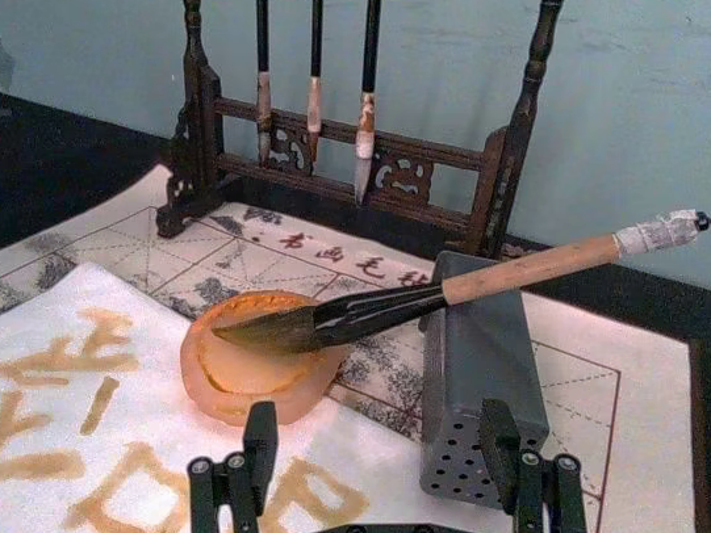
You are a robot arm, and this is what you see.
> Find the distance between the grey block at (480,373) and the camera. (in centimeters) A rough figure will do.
23 cm
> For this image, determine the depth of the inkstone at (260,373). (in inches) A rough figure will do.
11 in
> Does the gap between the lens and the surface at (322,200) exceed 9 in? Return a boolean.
true
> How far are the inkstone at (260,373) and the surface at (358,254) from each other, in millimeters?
160 mm
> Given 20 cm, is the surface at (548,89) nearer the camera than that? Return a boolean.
false
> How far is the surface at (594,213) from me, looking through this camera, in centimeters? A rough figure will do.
43 cm
